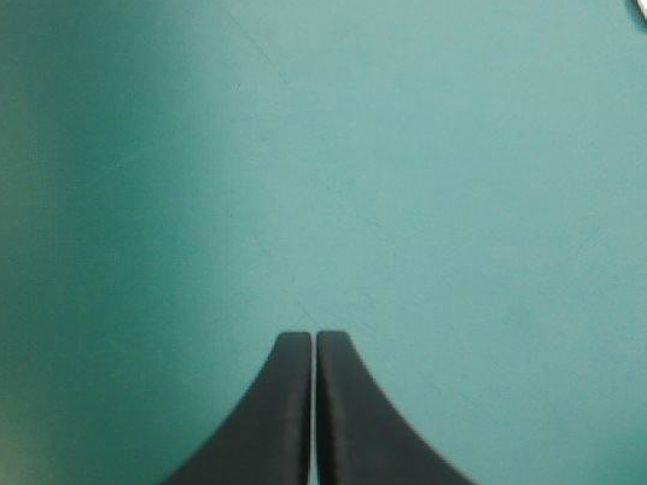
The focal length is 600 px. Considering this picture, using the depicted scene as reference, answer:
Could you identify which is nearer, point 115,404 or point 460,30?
point 115,404

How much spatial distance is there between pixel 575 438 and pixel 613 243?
0.151 meters

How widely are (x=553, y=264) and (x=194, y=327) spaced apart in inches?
10.39

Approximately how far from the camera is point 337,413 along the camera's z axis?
8.7cm

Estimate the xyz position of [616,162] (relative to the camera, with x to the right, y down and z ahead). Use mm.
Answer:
(236, -65, 488)

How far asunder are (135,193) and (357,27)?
0.233 m

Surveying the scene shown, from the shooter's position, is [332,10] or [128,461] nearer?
[128,461]

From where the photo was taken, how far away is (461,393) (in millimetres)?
407

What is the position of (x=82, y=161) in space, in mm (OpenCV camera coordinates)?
(-174, -59, 428)

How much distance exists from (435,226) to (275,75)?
175 millimetres

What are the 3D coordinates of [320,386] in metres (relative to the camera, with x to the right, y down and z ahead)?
(-0.001, 0.024, 0.100)

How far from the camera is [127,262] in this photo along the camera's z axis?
0.408 m

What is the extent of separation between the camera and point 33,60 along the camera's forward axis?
0.449 meters

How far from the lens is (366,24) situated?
503mm

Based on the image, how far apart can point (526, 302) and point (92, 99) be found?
1.161 feet

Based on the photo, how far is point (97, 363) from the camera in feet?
1.260

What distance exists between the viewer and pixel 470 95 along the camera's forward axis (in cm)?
49.2

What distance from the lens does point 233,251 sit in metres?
0.420

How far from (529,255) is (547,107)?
0.442 feet

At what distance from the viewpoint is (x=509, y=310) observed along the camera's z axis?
432 mm
